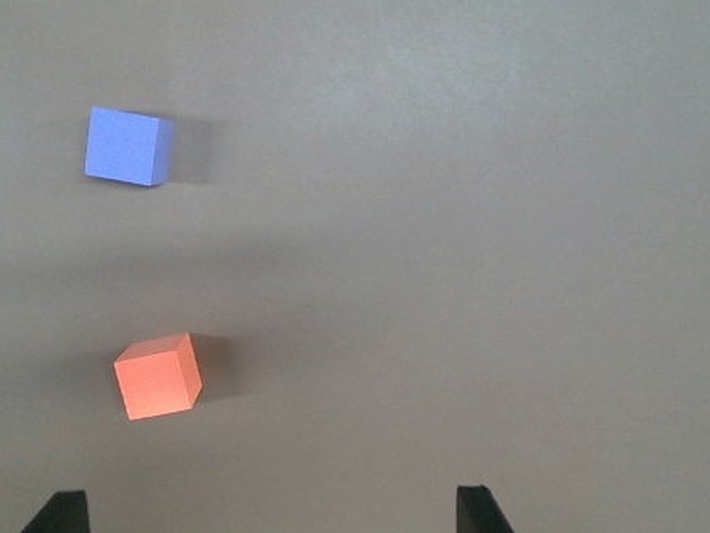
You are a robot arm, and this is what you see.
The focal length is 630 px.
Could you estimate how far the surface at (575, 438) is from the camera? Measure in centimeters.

69.5

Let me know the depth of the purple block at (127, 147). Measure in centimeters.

54.3

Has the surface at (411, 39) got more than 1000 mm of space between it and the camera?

nope

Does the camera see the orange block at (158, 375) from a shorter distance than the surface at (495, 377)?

yep

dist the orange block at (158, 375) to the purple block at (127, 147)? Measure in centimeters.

21.5

